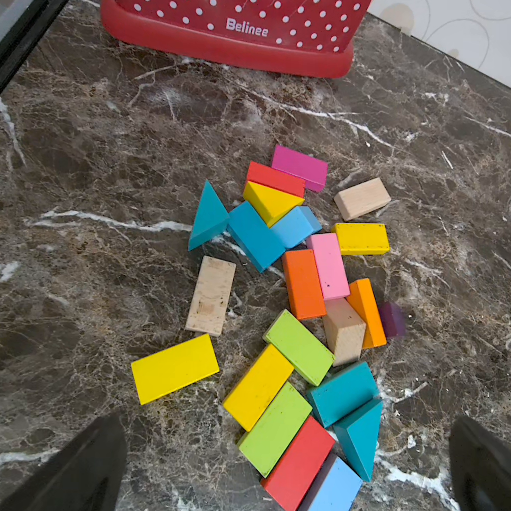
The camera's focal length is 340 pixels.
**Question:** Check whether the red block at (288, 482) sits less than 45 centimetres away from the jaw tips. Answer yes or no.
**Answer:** yes

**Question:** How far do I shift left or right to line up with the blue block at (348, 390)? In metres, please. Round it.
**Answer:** Probably 0.06 metres to the right.

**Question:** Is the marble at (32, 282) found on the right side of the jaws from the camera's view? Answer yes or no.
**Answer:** no

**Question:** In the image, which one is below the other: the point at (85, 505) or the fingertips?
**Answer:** The point at (85, 505) appears below the fingertips in the image.

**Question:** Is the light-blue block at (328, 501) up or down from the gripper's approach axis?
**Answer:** You'd move down.

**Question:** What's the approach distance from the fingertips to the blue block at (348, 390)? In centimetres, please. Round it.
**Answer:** Roughly 15 centimetres.

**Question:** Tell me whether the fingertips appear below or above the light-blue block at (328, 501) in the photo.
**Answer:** In the photo, the fingertips are above the light-blue block at (328, 501).

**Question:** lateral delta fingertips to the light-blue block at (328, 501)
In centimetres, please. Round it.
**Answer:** From here, 4 centimetres to the right.

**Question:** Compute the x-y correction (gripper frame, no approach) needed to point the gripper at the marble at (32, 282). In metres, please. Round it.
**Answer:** Go 0.20 metres to the left and 0.05 metres down.

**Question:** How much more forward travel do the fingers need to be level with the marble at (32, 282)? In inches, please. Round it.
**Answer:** That'd be 6 inches.

